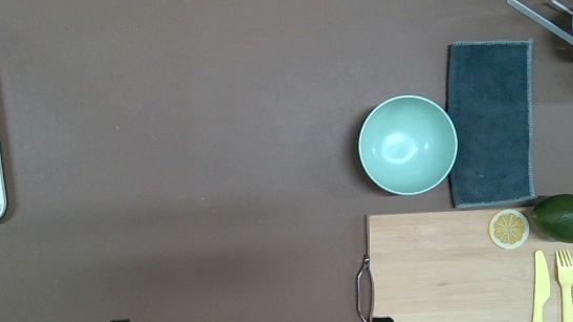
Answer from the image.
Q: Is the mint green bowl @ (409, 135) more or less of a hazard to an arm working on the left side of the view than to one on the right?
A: less
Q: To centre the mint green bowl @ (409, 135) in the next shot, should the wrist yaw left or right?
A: right
